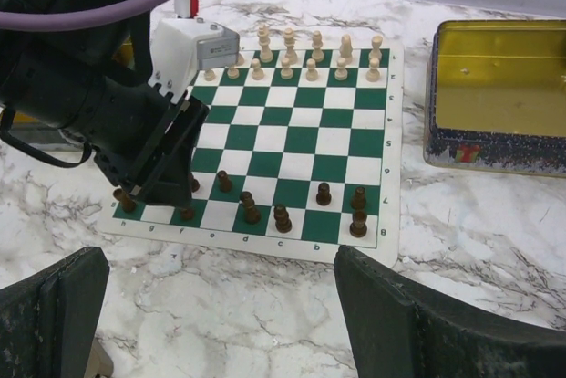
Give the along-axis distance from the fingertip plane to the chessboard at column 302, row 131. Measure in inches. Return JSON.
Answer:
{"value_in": 11.6}
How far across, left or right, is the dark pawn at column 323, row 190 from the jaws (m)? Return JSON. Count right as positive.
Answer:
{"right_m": 0.098}
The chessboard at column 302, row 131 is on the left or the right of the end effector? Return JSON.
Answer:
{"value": "right"}
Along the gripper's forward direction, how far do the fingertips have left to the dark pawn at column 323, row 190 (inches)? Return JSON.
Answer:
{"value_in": 7.5}
